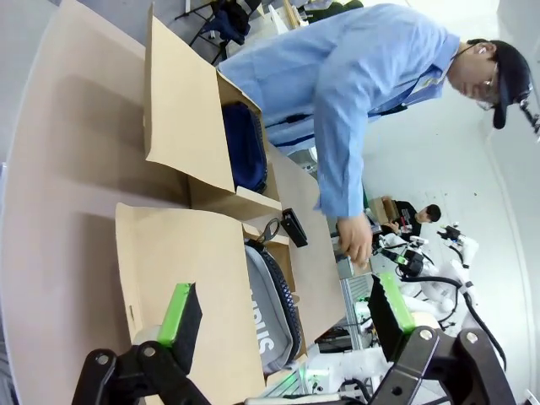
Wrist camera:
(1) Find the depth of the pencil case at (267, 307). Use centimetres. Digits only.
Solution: 45.9
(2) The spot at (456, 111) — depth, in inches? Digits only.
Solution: 126.7
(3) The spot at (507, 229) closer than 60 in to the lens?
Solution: no
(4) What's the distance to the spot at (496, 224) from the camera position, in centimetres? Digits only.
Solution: 288.3
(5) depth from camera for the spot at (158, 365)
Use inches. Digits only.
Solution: 3.2
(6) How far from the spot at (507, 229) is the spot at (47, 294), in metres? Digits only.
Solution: 3.954
